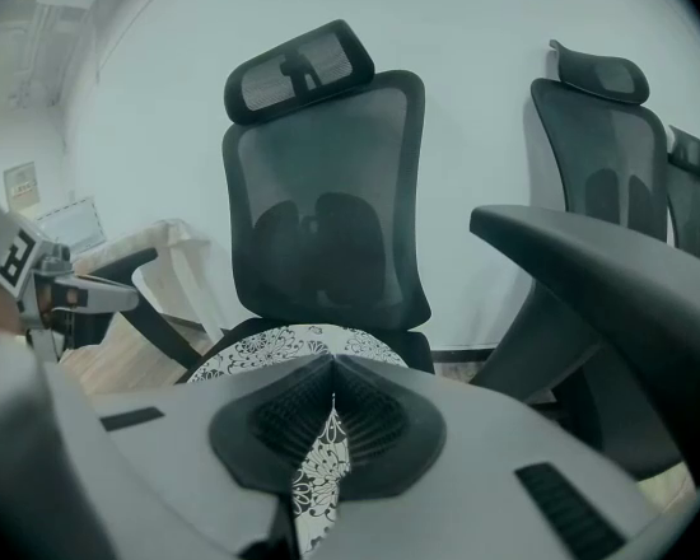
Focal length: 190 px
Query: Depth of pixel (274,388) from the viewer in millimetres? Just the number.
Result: 65
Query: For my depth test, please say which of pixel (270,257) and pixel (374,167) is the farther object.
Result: pixel (270,257)
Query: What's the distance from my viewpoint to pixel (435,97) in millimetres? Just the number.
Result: 336
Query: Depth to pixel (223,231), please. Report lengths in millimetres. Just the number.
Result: 642
